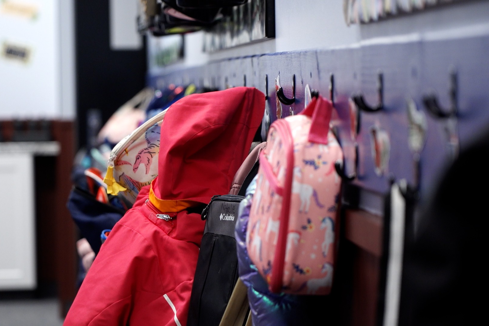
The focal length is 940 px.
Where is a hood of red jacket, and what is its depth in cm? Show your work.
Position in the image: (206, 142)
Opposite edges: (162, 199), (248, 87)
Size in the image = √((248 - 162)² + (199 - 87)²) = 141 px
Real size ≈ 26.7 cm
Depth = focal length × real size / size in the image = 940 × 26.7 / 141 = 178.0 cm
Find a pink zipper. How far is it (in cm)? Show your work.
Position in the image: (284, 207)
Opposite edges: (277, 291), (288, 122)
Size in the image = √((288 - 277)² + (291 - 122)²) = 169 px
Real size ≈ 24.7 cm
Depth = focal length × real size / size in the image = 940 × 24.7 / 169 = 137.4 cm
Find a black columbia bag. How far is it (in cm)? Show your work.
Position in the image: (220, 250)
Opposite edges: (201, 325), (257, 145)
Size in the image = √((257 - 201)² + (325 - 145)²) = 189 px
Real size ≈ 33.0 cm
Depth = focal length × real size / size in the image = 940 × 33.0 / 189 = 164.1 cm
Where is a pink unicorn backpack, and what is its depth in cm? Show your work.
Position in the image: (296, 204)
Opposite edges: (289, 293), (312, 100)
Size in the image = √((312 - 289)² + (293 - 100)²) = 194 px
Real size ≈ 28.8 cm
Depth = focal length × real size / size in the image = 940 × 28.8 / 194 = 139.5 cm
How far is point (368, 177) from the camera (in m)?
1.420
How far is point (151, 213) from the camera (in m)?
1.793
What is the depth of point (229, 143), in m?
1.786
